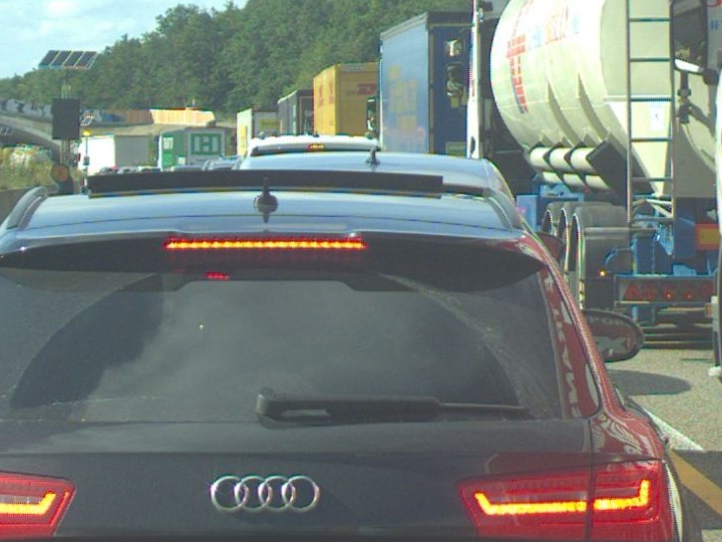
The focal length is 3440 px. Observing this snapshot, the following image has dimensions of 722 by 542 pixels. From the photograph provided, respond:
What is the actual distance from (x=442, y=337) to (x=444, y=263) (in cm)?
42

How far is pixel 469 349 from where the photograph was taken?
6476 millimetres

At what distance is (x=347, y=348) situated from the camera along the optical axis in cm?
650

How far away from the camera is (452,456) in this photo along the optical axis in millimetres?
6438

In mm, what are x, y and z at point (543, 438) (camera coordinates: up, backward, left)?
(-312, -6485, -342)

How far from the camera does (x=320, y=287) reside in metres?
6.96

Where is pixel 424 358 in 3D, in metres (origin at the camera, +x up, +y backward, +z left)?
(-0.17, -6.62, -0.12)

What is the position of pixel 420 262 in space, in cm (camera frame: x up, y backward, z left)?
(2, -681, -12)

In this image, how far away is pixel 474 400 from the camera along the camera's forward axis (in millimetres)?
6639

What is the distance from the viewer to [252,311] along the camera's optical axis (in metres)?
6.55

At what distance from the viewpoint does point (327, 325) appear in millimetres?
6563

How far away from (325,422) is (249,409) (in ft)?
0.48

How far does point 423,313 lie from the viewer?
256 inches

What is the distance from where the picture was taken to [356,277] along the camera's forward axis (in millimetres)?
6658
